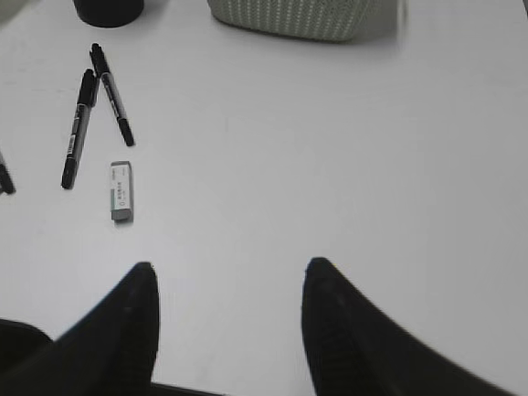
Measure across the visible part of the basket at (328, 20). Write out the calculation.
True size ~ 14.9 cm
Edge pixels: (219, 21), (364, 21)
Size in the image = 364 - 219 = 145 px
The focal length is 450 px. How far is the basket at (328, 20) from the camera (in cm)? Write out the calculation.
Depth = focal length * true size / size in the image = 450 * 14.9 / 145 = 46.2 cm
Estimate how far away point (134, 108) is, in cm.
42.2
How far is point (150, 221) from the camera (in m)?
0.360
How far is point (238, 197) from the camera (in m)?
0.374
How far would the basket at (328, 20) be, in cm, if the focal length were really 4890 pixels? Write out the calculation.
Depth = focal length * true size / size in the image = 4890 * 14.9 / 145 = 502.5 cm
